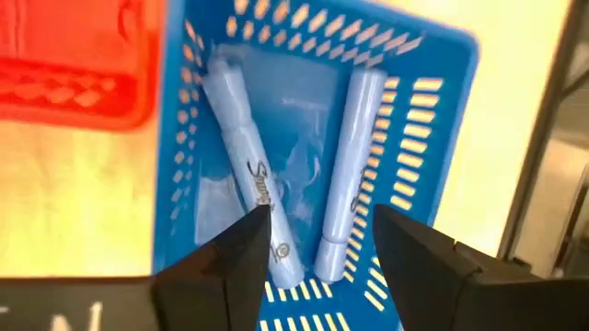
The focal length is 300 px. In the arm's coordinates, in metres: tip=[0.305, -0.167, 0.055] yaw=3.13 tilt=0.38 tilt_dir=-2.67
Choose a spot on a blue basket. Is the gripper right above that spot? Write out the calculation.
Blue basket: at (433, 109)
Where the gripper would land: (281, 185)
Gap right in the picture ≈ 0.057 m
Gap up in the picture ≈ 0.040 m
Picture right, in the arm's axes = (cos(yaw), sin(yaw)) = (cos(3.13), sin(3.13)) = (-1.000, 0.012)
Picture up, in the arm's axes = (-sin(yaw), cos(yaw)) = (-0.012, -1.000)
Move = gap right * picture right + gap up * picture up = 0.057 * (-1.000, 0.012) + 0.040 * (-0.012, -1.000) = (-0.057, -0.039) m
Target = tip + move = (0.305, -0.167) + (-0.057, -0.039) = (0.248, -0.206) m
Length of the move = sqrt((-0.057)^2 + (-0.039)^2) = 0.069 m
Lined up (within 0.02 m)? 0.069 >= 0.02, so no
